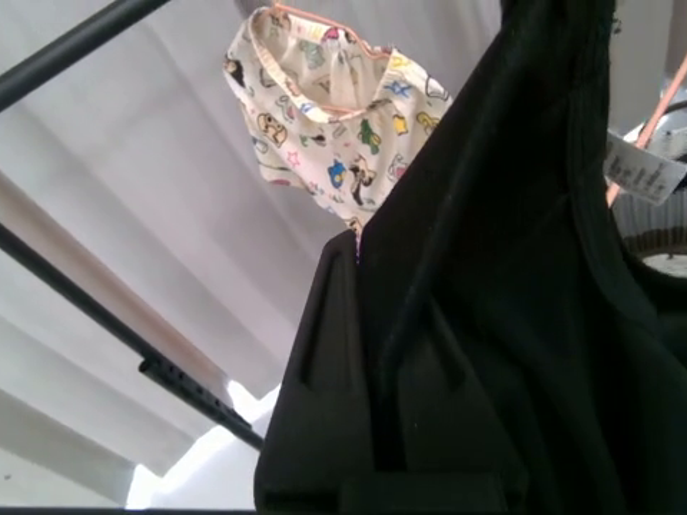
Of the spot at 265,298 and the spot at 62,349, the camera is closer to the spot at 62,349.
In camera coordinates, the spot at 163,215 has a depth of 1.00 m.
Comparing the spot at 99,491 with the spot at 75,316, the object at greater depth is the spot at 99,491.
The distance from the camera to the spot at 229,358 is 1.32 m.
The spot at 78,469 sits 1.21 m from the camera.
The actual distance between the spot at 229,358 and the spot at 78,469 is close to 0.49 m.
